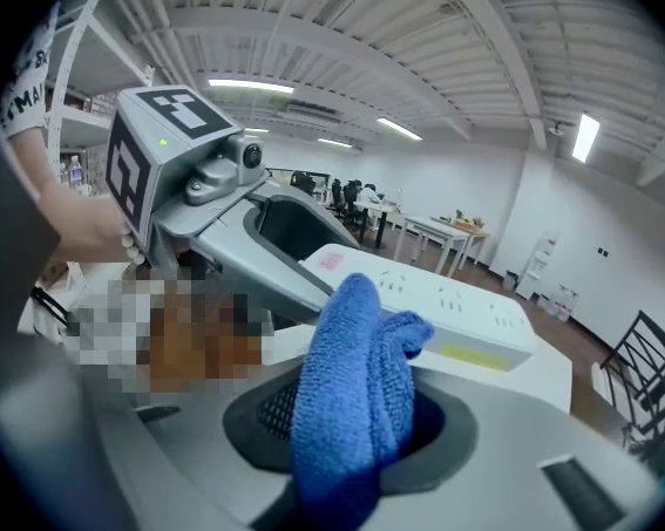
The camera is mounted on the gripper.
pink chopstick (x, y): not in this picture
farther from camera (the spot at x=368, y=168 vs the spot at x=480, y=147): the spot at x=368, y=168
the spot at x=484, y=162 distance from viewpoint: 2.48 m
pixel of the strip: x=435, y=307
